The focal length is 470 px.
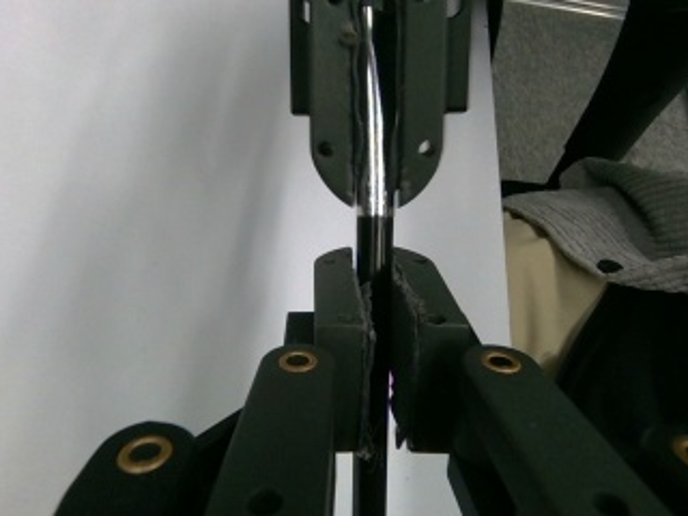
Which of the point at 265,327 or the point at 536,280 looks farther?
the point at 536,280

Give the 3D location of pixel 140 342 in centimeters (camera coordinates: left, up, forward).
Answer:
(8.2, -3.4, 18.5)

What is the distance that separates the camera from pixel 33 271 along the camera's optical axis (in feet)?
0.620

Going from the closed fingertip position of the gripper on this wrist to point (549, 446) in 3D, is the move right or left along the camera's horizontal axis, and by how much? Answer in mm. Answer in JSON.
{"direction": "right", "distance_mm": 18}

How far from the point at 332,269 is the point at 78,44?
22.0 cm

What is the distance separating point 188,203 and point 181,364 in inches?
2.83

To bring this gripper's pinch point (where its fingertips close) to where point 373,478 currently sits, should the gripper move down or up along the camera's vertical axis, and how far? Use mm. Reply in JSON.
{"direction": "down", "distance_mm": 35}

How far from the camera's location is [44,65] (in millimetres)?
225

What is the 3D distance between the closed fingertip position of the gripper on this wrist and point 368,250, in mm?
21

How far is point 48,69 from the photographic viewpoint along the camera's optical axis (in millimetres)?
224

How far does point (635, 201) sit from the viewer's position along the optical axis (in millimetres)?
367

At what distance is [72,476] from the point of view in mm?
166

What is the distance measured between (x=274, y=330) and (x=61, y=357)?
0.084 metres

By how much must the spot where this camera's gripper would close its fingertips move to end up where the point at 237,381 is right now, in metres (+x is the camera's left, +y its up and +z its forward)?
(0.048, -0.042, 0.071)

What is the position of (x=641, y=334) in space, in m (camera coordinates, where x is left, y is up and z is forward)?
(-0.187, -0.048, 0.298)

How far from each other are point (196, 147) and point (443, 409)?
0.183 metres

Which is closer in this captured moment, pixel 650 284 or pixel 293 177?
pixel 293 177

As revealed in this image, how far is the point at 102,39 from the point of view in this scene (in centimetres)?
23.4

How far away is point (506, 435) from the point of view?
57mm

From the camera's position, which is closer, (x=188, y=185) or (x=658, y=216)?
(x=188, y=185)

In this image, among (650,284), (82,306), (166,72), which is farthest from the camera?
(650,284)

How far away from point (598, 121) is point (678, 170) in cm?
81.3

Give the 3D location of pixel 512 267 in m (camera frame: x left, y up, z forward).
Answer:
(-0.112, -0.007, 0.315)

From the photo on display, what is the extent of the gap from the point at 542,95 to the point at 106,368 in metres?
1.197

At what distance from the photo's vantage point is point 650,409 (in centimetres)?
27.5

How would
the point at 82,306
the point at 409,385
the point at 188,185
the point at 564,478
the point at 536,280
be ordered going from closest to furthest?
1. the point at 564,478
2. the point at 409,385
3. the point at 82,306
4. the point at 188,185
5. the point at 536,280

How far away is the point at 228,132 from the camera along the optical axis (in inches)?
8.85
